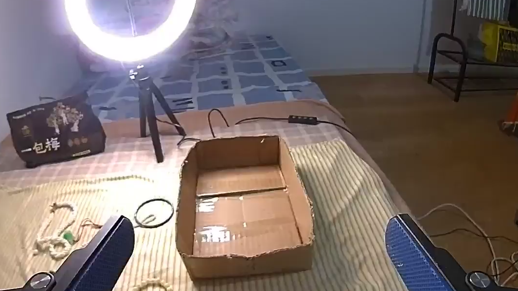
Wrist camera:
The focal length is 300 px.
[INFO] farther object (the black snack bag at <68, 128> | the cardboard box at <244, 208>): the black snack bag
